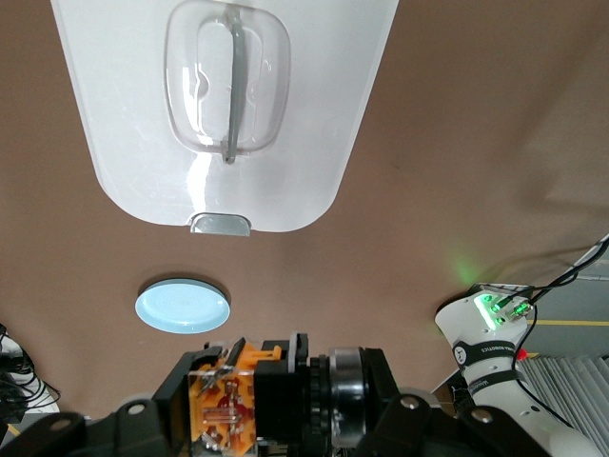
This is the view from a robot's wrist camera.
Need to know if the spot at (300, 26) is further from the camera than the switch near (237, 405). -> Yep
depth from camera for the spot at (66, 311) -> Approximately 74.9cm
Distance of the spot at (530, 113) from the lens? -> Approximately 52.0cm
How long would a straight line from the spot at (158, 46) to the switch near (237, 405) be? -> Approximately 26.1cm
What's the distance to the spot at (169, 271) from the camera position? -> Approximately 69.1cm
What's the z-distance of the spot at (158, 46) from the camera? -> Approximately 27.3cm
